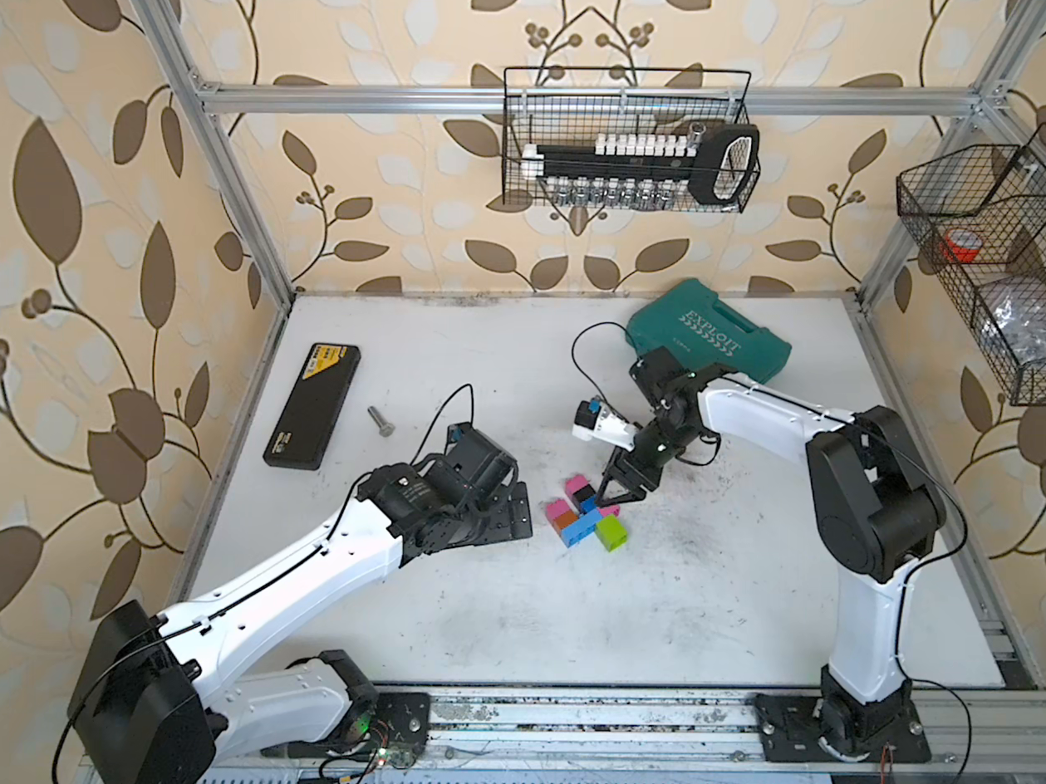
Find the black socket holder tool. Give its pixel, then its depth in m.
(717, 164), 0.853 m
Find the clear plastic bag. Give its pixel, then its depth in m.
(1018, 311), 0.731 m
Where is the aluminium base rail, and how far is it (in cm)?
(469, 723), 76.9 cm
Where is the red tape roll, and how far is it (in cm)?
(962, 243), 81.6 cm
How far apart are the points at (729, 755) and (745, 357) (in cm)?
60.5
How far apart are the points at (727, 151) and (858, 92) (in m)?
0.263
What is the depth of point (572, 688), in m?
0.791
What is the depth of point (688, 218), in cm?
112.2
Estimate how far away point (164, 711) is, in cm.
38.9
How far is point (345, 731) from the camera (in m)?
0.656
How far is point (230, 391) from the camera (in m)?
1.089
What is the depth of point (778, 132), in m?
0.986
